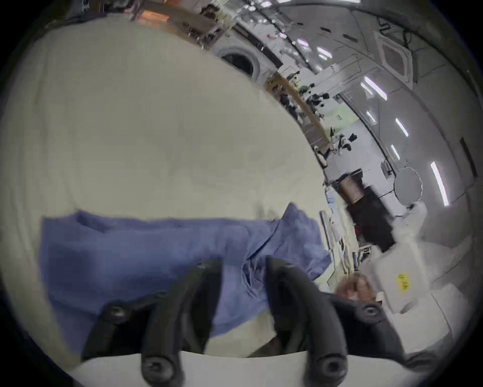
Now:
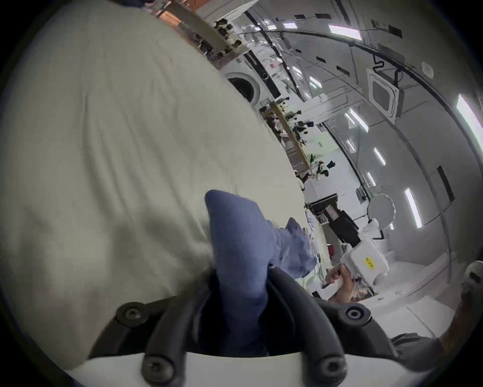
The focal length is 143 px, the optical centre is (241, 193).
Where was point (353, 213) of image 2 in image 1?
[380, 188]
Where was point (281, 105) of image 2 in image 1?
[293, 81]
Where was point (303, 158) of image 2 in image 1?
[323, 133]
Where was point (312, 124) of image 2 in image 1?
[327, 96]
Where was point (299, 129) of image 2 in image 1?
[315, 103]
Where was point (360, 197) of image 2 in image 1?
[385, 171]
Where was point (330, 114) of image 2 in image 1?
[345, 84]
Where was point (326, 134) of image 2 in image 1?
[344, 105]
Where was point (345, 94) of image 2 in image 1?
[357, 62]
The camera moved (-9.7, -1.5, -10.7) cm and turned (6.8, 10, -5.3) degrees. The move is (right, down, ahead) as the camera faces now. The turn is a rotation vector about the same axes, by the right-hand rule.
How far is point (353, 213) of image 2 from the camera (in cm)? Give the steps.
In image 1: (380, 188)
Lens distortion: too large to triangulate
Estimated depth: about 653.9 cm
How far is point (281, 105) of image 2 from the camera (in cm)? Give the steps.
In image 1: (293, 81)
Lens distortion: too large to triangulate
Estimated depth: about 576.7 cm
